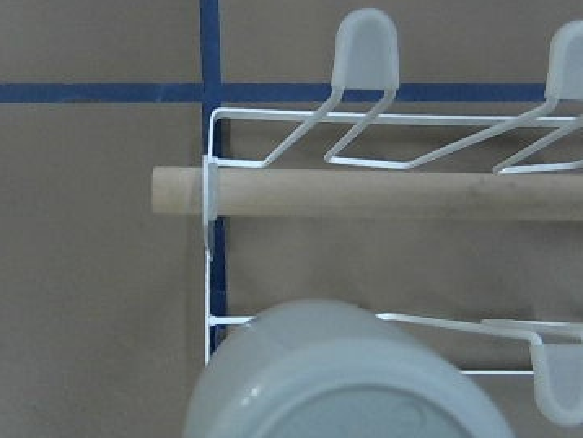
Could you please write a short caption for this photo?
A wire rack with coated prongs, a wooden rod and a rounded piece of crockery on a brown surface.

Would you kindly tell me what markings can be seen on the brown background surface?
Straight blue lines that cross

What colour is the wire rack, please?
White

Depth check: which is nearer the camera, the point at (422, 297) or the wooden rod near (481, 191)? Reply in plain English.
the wooden rod near (481, 191)

